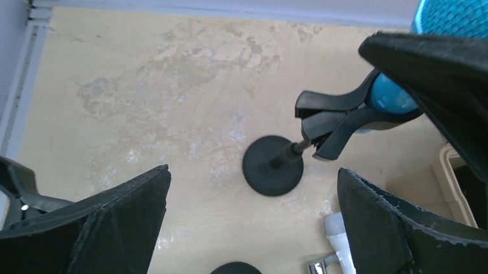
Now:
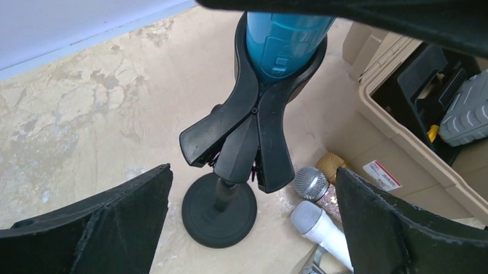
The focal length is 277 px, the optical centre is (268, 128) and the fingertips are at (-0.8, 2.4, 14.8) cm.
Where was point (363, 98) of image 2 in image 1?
[442, 158]
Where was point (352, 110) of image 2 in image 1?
[428, 164]
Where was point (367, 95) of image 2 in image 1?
[446, 157]
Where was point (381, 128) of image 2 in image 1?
[444, 189]
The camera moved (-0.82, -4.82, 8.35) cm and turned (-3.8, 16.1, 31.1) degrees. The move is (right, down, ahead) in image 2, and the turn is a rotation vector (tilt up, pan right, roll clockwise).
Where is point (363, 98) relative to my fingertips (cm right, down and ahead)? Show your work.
In image 1: (442, 158)
Lens distortion: small, but the shift is too small to rely on once the turn is undone
Depth ≈ 34.3 cm
Right of the camera = (x - centre x) * depth / focal length = (363 - 268) * 34.3 / 277 = 11.8 cm
Down from the camera = (y - centre y) * depth / focal length = (98 - 128) * 34.3 / 277 = -3.7 cm
From the fingertips = (right, down, depth) - fingertips = (11.8, -3.7, 34.3) - (-0.8, 2.4, 14.8) = (12.6, -6.1, 19.5) cm
Between the fingers? no
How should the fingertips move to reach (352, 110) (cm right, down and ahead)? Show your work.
In image 1: (428, 164)
Lens distortion: small
With the camera's turn undone = (428, 164) rotated by (3.8, -16.1, -31.1) degrees = (332, 84)
Parallax in y = 84 - 110 = -26 px
Pixels from centre = 84 - 128 = -44 px
Depth = (focal length * move down - pixels from centre * move ahead) / parallax = (277 * (-4.82) - (-44) * 8.35) / (-26) = (-1335.14 - (-367.4)) / (-26) = -967.74 / (-26) = 37.2 cm
Right of the camera = (x - centre x) * depth / focal length = (352 - 268) * 37.2 / 277 = 11.3 cm
Down from the camera = (y - centre y) * depth / focal length = (110 - 128) * 37.2 / 277 = -2.4 cm
From the fingertips = (right, down, depth) - fingertips = (11.3, -2.4, 37.2) - (-0.8, 2.4, 14.8) = (12.1, -4.8, 22.4) cm
Between the fingers? no
